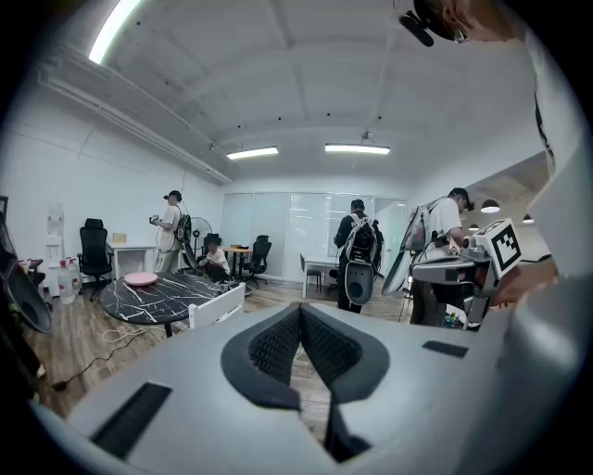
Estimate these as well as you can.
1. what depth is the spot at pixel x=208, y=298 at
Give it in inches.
Maybe 28.9 in.
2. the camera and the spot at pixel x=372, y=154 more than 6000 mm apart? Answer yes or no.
No
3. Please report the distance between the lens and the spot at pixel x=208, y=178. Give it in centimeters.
The spot at pixel x=208, y=178 sits about 347.6 cm away.
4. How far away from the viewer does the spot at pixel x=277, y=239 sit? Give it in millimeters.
3577 mm, roughly.
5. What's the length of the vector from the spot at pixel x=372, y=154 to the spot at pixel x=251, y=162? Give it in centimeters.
Straight line: 345.4 cm.
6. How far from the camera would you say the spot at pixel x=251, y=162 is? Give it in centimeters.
It's roughly 381.6 cm from the lens.
